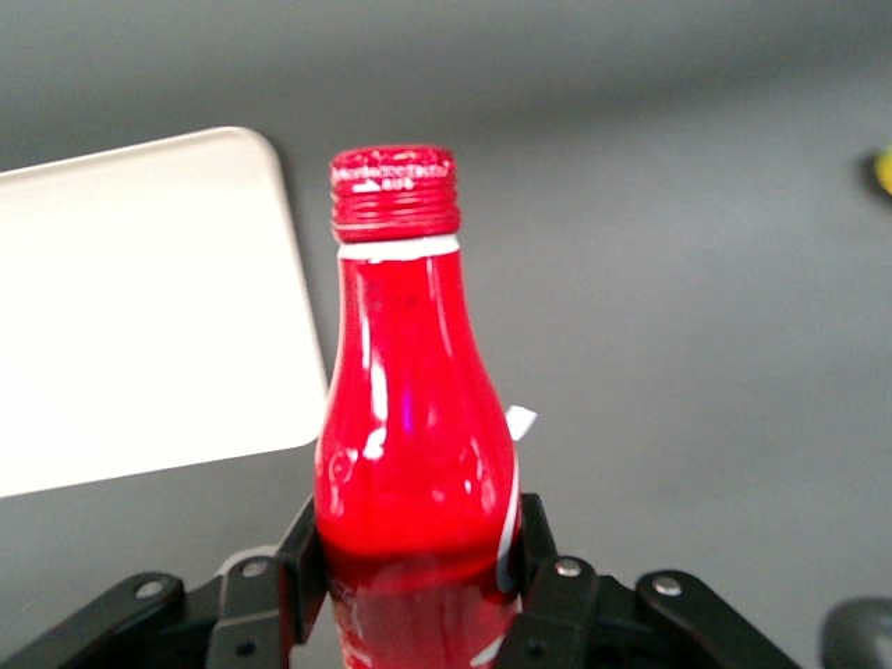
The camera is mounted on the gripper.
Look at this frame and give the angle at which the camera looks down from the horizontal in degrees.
83
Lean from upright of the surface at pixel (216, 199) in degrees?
89
